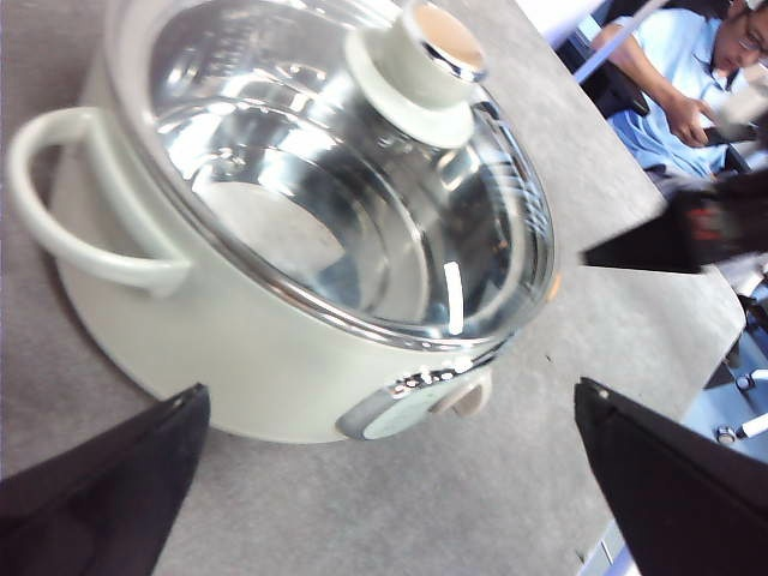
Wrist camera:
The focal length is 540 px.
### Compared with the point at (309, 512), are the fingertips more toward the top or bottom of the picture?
top

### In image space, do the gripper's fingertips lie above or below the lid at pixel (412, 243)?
below

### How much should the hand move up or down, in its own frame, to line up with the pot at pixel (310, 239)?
down 3.3 centimetres

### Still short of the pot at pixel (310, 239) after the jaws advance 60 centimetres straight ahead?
no

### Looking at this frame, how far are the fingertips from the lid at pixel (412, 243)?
26.4 centimetres

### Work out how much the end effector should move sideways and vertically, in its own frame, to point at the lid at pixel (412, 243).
right 1.4 centimetres and down 3.4 centimetres

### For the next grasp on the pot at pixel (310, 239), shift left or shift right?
left

